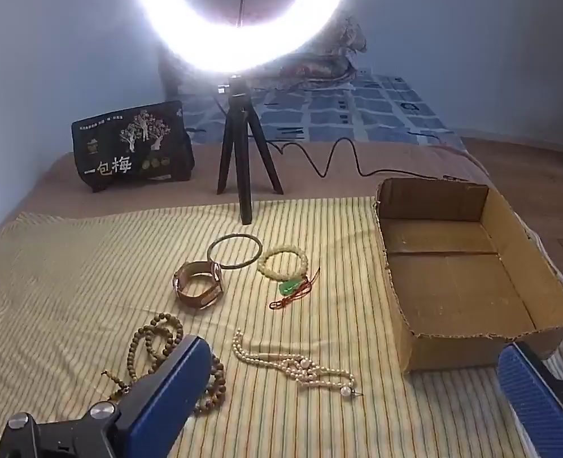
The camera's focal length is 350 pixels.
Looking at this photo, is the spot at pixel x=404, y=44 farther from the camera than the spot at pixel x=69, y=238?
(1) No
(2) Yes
2
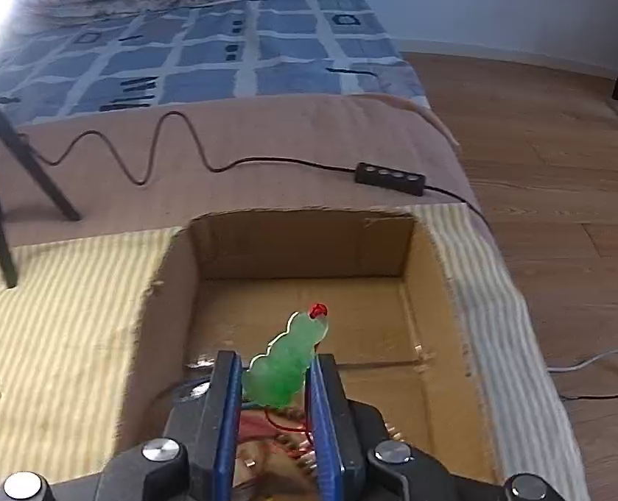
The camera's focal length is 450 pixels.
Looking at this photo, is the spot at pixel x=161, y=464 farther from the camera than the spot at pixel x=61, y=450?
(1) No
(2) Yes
1
